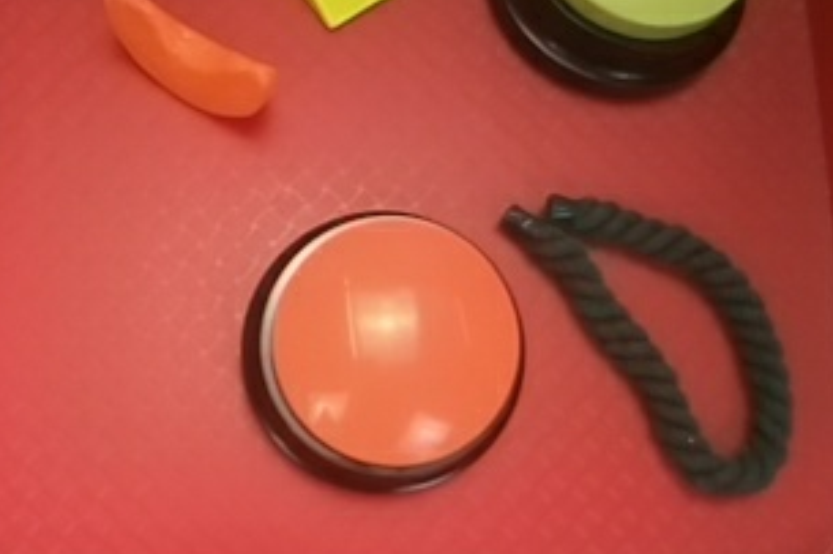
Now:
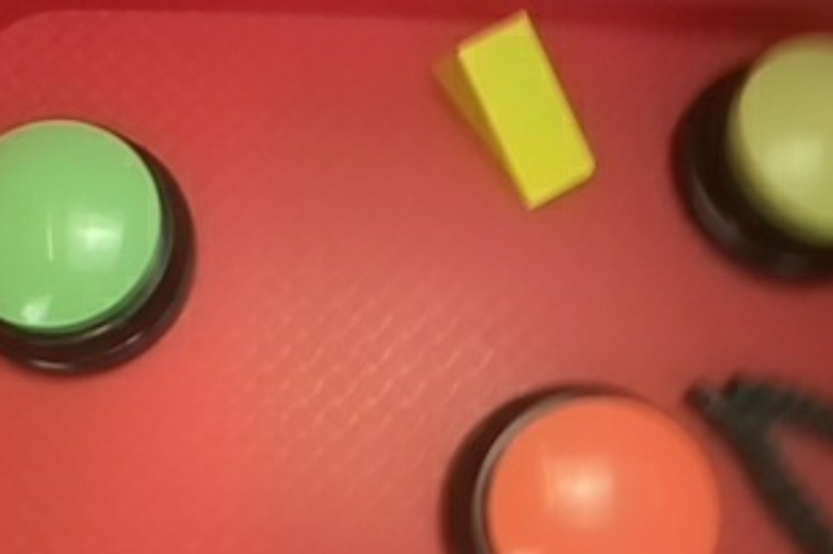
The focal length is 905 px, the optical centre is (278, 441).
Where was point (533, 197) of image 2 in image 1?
[332, 17]
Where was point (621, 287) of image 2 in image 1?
[429, 112]
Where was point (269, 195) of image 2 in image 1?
[50, 35]
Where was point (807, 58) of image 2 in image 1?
out of view
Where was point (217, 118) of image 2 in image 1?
out of view
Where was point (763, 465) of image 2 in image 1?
[582, 291]
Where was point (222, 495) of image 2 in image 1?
[14, 351]
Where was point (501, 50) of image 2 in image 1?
out of view
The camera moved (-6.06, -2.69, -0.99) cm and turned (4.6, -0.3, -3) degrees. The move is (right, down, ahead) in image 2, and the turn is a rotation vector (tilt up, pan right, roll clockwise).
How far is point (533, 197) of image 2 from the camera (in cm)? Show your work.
In image 1: (332, 17)
Lens distortion: small
Without the rotation = (332, 17) rotated by (-4.6, 0.3, 3) degrees = (354, 106)
Parallax in x = 354 - 533 = -179 px
Pixels from centre = 354 - 278 = 76 px
Depth = (focal length * move right - pixels from centre * move ahead) / parallax = (905 * (-6.06) - 76 * (-0.99)) / (-179) = (-5484.3 - (-75.24)) / (-179) = -5409.06 / (-179) = 30.2 cm
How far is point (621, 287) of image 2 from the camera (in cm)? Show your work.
In image 1: (429, 112)
Lens distortion: small
Without the rotation = (429, 112) rotated by (-4.6, 0.3, 3) degrees = (445, 200)
Parallax in x = 445 - 621 = -176 px
Pixels from centre = 445 - 278 = 167 px
Depth = (focal length * move right - pixels from centre * move ahead) / parallax = (905 * (-6.06) - 167 * (-0.99)) / (-176) = (-5484.3 - (-165.33)) / (-176) = -5318.97 / (-176) = 30.2 cm
